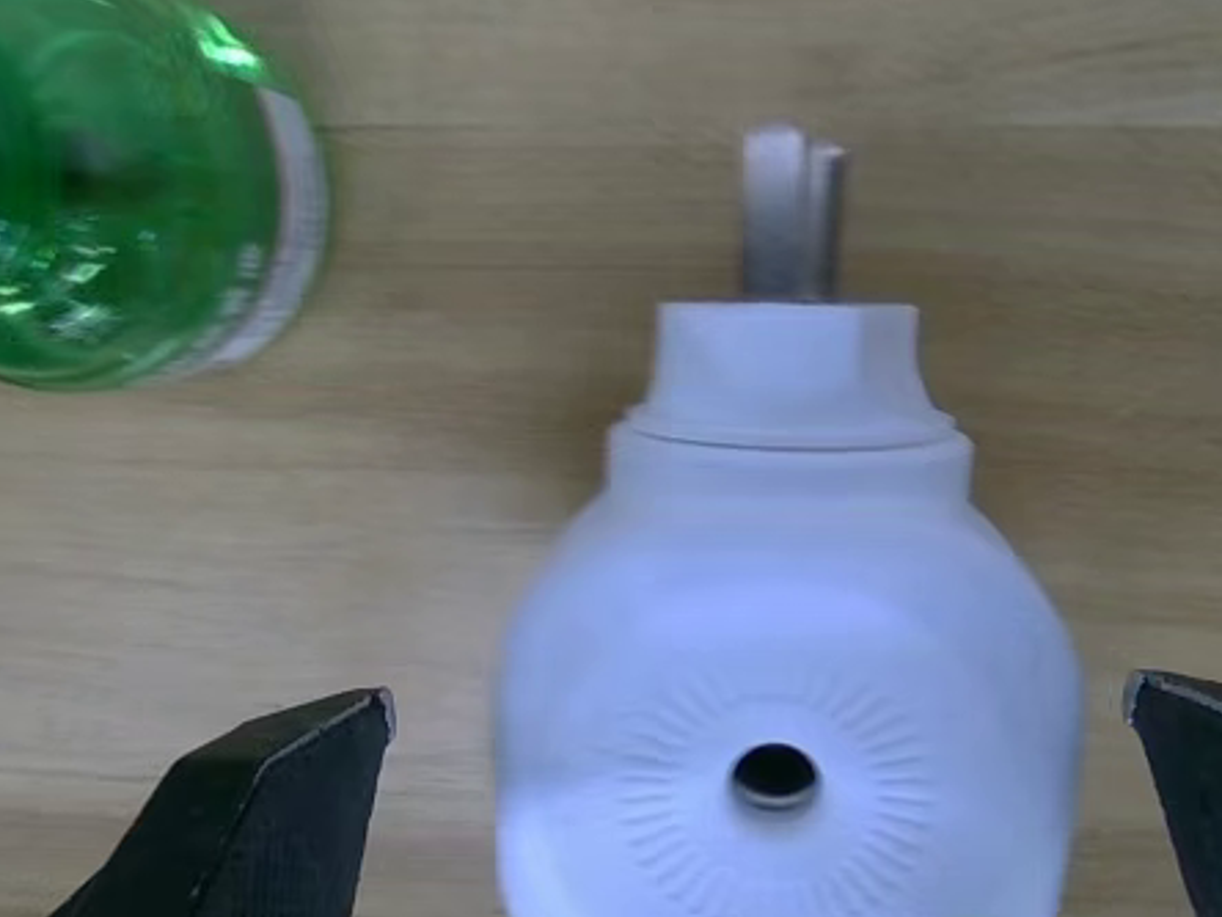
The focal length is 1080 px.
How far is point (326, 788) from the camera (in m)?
0.09
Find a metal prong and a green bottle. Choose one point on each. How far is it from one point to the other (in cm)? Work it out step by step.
Metal prong: pixel (791, 185), depth ~ 11.5 cm
Green bottle: pixel (50, 158), depth ~ 10.0 cm
Difference in the image plane ~ 7.1 cm
Depth difference = 11.5 - 10.0 = 1.5 cm
Distance = sqrt(difference in the image plane**2 + depth difference**2) = sqrt(7.1**2 + 1.5**2) = 7.3 cm
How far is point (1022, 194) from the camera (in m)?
0.12
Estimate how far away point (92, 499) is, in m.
0.15
